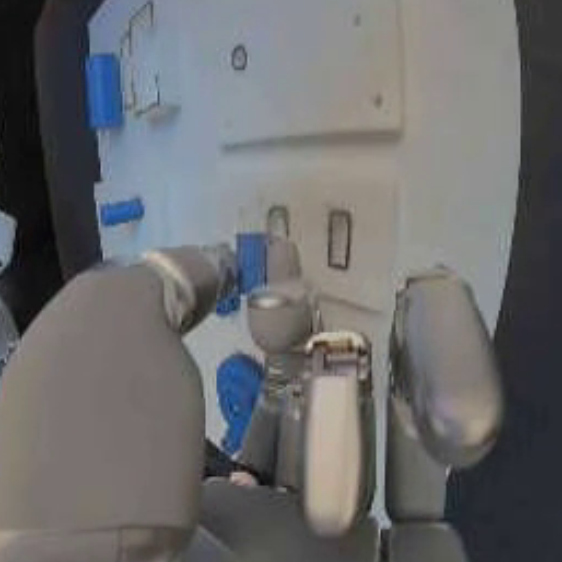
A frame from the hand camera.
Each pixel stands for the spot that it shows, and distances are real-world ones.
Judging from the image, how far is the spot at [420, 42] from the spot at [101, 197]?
About 34.7cm.

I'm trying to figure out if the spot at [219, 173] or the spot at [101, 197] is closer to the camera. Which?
The spot at [219, 173].

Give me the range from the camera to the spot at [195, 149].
About 20.9cm.

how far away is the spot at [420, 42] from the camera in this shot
About 11.1cm.

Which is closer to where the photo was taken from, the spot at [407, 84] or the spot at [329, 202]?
The spot at [407, 84].

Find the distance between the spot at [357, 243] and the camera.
About 14.7cm.

